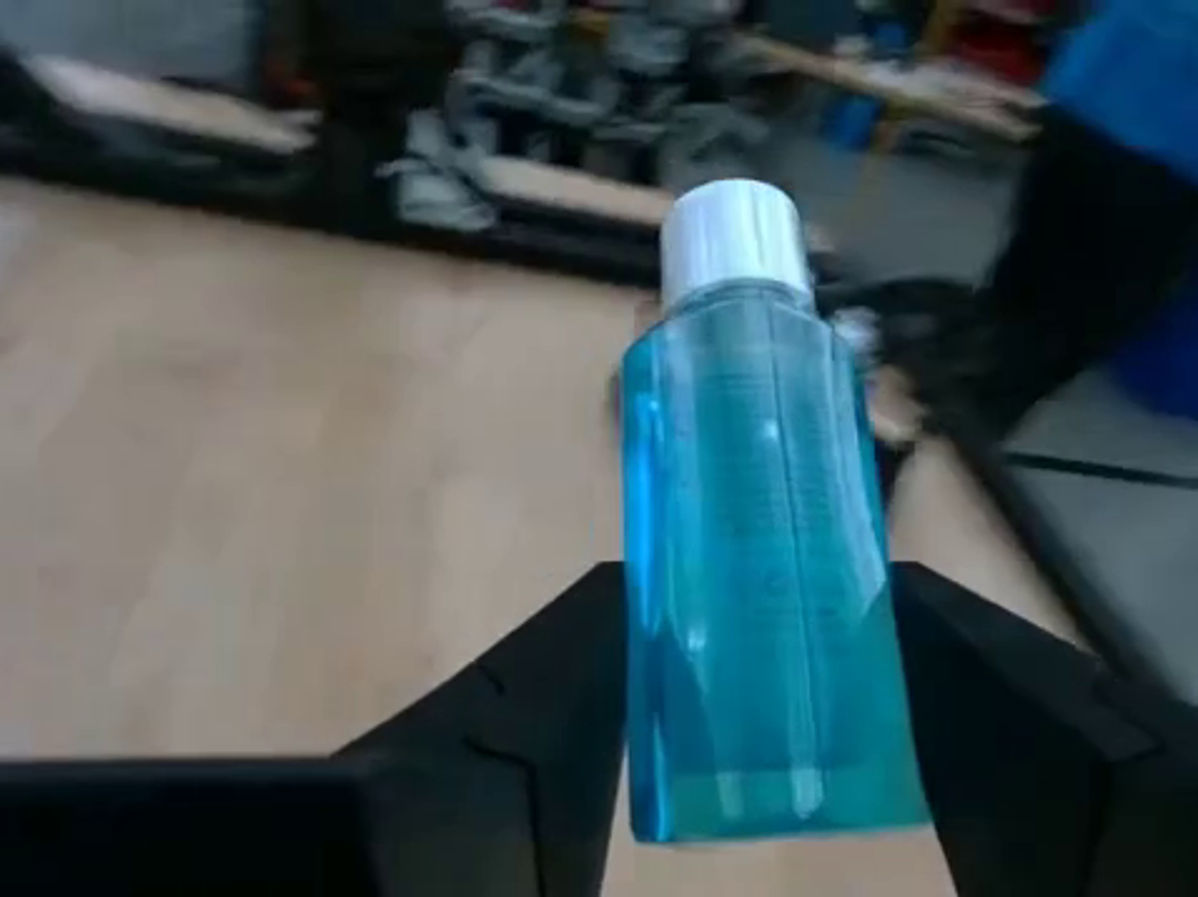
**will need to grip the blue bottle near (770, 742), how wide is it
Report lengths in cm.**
3.3

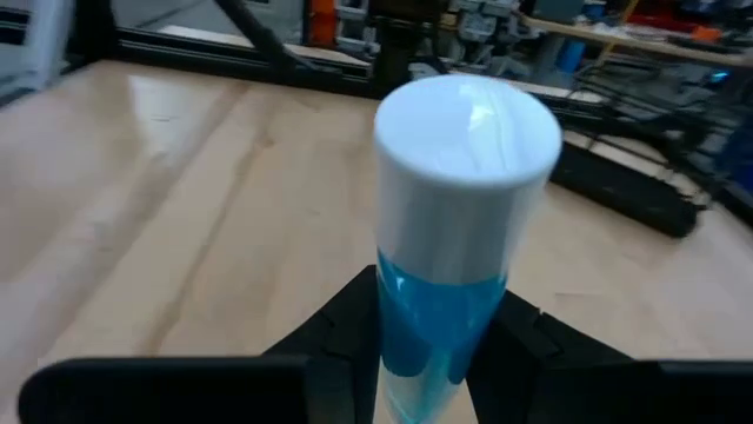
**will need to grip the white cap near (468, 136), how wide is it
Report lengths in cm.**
2.2

